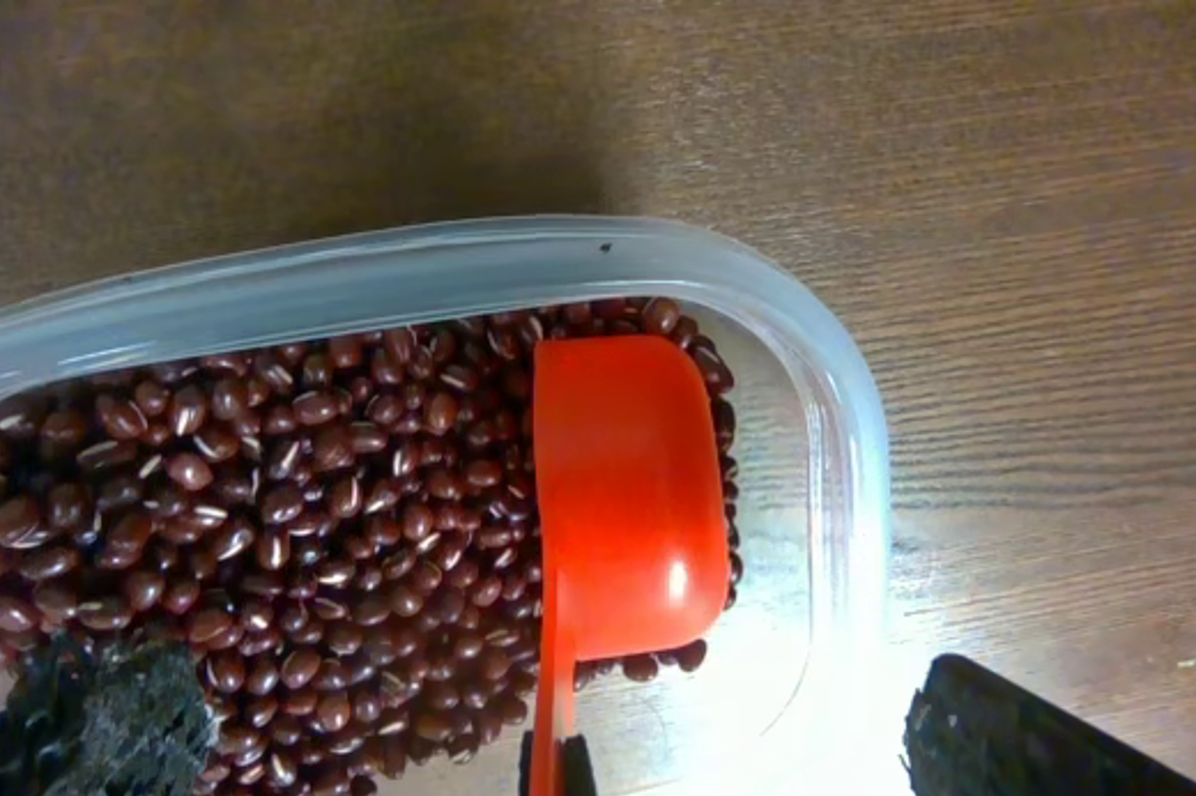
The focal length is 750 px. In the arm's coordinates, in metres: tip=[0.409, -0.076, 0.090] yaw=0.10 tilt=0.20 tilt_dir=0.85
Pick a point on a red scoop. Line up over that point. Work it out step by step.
Red scoop: pixel (631, 495)
Spot straight below the gripper: (528, 514)
Error right in the picture ≈ 0.015 m
Error up in the picture ≈ 0.012 m
Picture right, in the arm's axes = (cos(yaw), sin(yaw)) = (cos(0.10), sin(0.10)) = (0.995, 0.100)
Picture up, in the arm's axes = (-sin(yaw), cos(yaw)) = (-0.100, 0.995)
Move = error right × picture right + error up × picture up = 0.015 × (0.995, 0.100) + 0.012 × (-0.100, 0.995) = (0.014, 0.013) m
Goal = tip + move = (0.409, -0.076) + (0.014, 0.013) = (0.423, -0.063) m
Length of the move = √(0.014² + 0.013²) = 0.019 m
Already lined up (within 0.02 m)? 0.019 < 0.02, so yes
